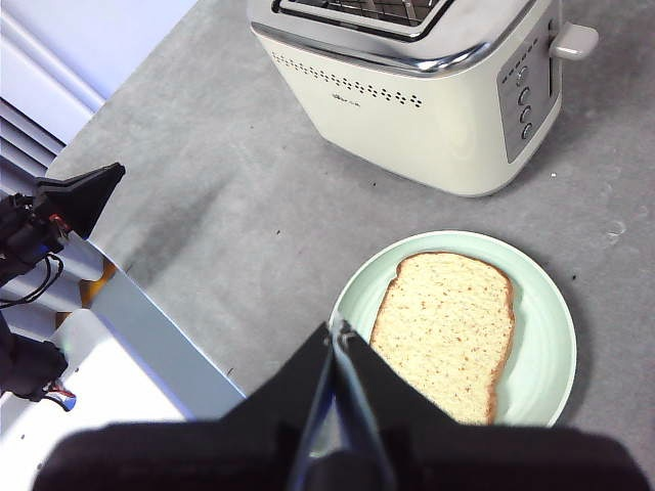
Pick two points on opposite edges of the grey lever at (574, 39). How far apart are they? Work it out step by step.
True size ≈ 2.6 cm
Edges: (570, 59), (578, 26)
Size in pixels = √((578 - 570)² + (59 - 26)²) = 34 px
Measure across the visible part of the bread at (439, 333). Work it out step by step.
True size ≈ 11.1 cm
Edges: (377, 319), (509, 349)
Size in pixels = √((509 - 377)² + (349 - 319)²) = 135 px
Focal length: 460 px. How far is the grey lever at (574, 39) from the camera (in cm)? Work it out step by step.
Distance = focal length · true size / size in pixels = 460 · 2.6 / 34 = 35.2 cm
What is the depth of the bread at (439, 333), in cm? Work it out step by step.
Distance = focal length · true size / size in pixels = 460 · 11.1 / 135 = 37.8 cm
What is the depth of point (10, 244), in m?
0.436
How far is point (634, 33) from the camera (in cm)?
46.7
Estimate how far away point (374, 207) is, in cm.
49.1
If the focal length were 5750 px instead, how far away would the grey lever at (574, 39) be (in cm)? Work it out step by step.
Distance = focal length · true size / size in pixels = 5750 · 2.6 / 34 = 439.7 cm
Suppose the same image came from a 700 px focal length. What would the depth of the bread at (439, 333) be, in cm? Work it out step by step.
Distance = focal length · true size / size in pixels = 700 · 11.1 / 135 = 57.6 cm
